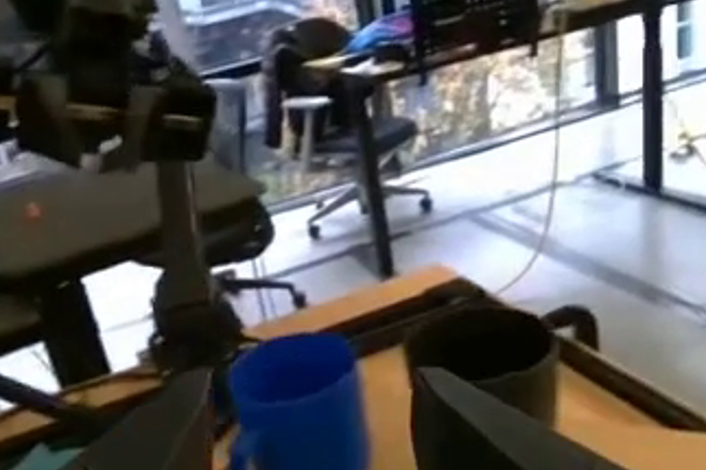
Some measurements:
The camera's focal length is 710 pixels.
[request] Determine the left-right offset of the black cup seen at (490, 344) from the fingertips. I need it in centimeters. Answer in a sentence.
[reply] Centering the tool tip on the black cup seen at (490, 344) calls for a sideways translation of 12.5 cm to the right.
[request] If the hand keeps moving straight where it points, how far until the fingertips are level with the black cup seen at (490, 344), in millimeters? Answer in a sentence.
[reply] The axial distance from the jaws to the black cup seen at (490, 344) is 268 mm.
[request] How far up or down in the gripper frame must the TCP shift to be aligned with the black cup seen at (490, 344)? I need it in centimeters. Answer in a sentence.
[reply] For the arm to point straight at the black cup seen at (490, 344), its up/down shift in the gripper's own frame is 12.0 cm down.
